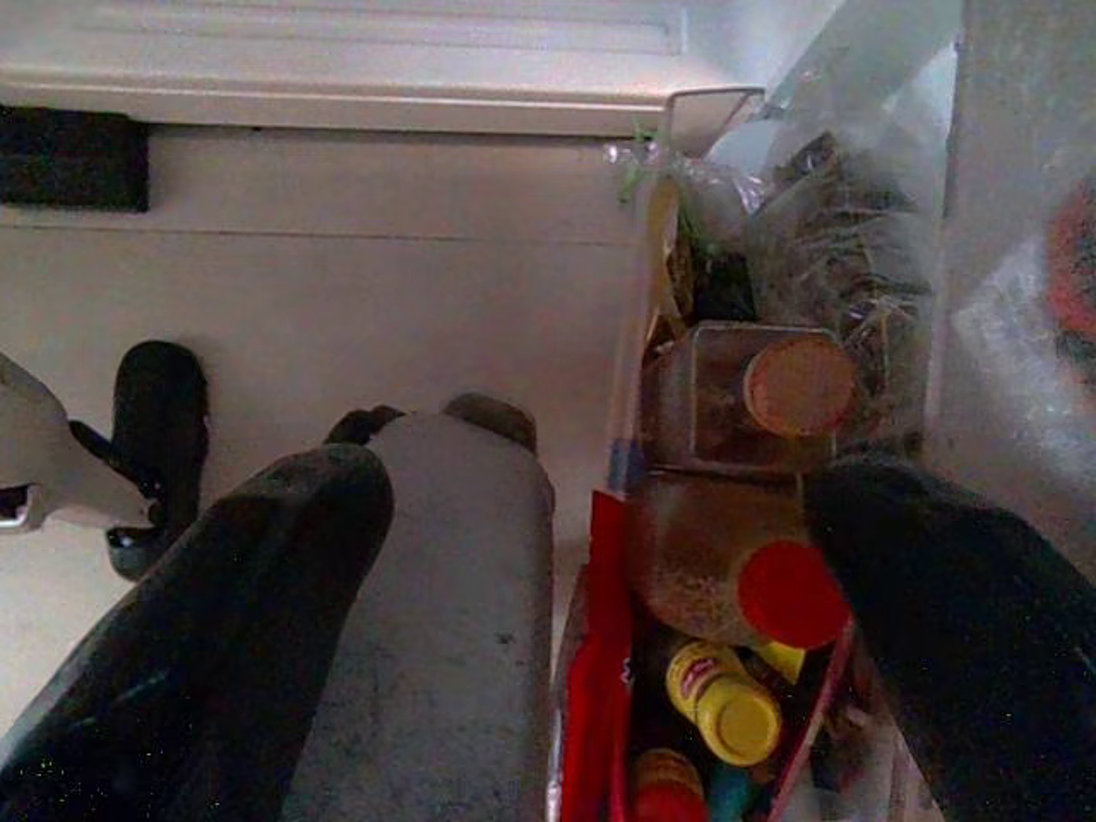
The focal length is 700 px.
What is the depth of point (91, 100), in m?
0.540
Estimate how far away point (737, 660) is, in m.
0.262
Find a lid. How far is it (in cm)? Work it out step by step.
Pixel: (737, 711)
Endpoints: (716, 753), (761, 690)
Apparent size = √((761 − 716)² + (753 − 690)²) = 77 px
Actual size ≈ 2.6 cm
Distance from the camera = focal length × actual size ÷ apparent size = 700 × 2.6 ÷ 77 = 23.6 cm
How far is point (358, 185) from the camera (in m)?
0.617
